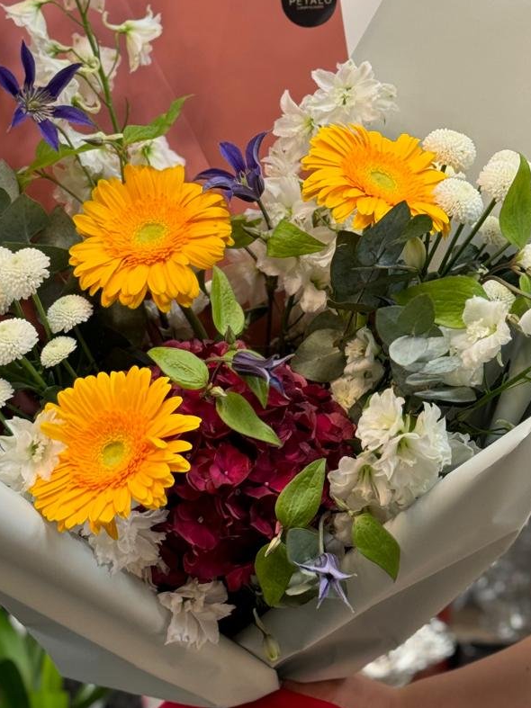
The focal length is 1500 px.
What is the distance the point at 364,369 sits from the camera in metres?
0.68

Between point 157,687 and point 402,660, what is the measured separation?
1.00 metres

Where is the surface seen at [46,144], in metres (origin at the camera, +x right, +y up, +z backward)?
(-0.11, 0.10, -0.72)

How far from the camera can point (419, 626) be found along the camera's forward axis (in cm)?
80

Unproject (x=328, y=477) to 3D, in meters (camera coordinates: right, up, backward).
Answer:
(0.03, -0.06, -0.69)

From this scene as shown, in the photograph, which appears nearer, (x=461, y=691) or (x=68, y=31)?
(x=68, y=31)

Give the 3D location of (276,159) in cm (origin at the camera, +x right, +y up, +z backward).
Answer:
(1, 9, -70)

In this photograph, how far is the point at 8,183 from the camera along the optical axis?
29.1 inches

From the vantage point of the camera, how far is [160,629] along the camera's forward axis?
721 millimetres

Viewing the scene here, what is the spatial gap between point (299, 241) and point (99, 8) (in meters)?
0.16

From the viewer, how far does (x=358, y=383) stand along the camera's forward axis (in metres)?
0.69

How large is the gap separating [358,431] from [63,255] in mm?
178

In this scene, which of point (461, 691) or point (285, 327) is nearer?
point (285, 327)

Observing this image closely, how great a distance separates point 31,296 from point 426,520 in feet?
0.71

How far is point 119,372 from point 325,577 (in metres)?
0.13

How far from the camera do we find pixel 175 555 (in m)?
0.72

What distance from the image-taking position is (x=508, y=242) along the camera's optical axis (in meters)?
0.70

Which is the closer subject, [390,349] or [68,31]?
[390,349]

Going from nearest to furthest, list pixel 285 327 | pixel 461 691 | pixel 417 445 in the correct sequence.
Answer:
pixel 417 445, pixel 285 327, pixel 461 691

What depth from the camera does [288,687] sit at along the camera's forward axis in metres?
0.83

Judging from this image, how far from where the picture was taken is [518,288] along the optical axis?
27.8 inches

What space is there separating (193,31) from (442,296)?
0.23 metres

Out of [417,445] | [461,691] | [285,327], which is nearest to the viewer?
[417,445]
